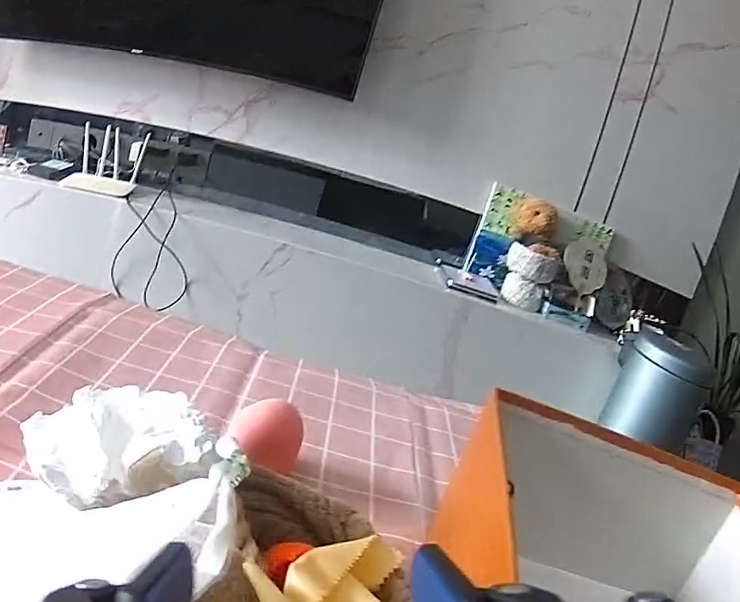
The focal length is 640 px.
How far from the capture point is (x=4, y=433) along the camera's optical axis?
36.9 centimetres

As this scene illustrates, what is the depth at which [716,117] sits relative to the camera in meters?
1.688

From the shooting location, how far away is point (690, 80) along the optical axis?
1.665 metres

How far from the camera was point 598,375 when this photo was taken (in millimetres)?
1666

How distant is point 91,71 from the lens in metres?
1.710

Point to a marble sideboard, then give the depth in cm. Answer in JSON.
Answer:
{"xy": [283, 277], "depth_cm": 161.1}

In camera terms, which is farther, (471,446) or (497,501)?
(471,446)

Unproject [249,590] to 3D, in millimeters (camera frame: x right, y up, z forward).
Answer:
(-45, -111, 225)

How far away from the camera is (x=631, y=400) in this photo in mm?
1489

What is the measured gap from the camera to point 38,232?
5.175 ft

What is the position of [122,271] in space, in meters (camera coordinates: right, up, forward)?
(-0.650, 0.093, 1.608)

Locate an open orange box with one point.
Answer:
(473,506)

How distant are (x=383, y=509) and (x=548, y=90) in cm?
155.8

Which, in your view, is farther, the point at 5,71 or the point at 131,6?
the point at 5,71

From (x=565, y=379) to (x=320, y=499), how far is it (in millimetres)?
1433

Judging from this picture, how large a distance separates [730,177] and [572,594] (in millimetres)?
1765

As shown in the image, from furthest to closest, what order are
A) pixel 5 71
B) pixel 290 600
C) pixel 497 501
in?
1. pixel 5 71
2. pixel 497 501
3. pixel 290 600

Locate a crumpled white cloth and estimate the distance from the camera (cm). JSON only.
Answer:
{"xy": [113, 447], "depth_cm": 30.1}

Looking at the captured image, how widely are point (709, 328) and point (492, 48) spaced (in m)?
1.094

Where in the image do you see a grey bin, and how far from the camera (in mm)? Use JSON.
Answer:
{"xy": [656, 387], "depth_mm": 1442}

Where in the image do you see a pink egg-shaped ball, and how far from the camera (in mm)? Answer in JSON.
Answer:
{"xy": [270, 430], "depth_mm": 420}

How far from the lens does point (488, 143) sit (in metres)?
1.753
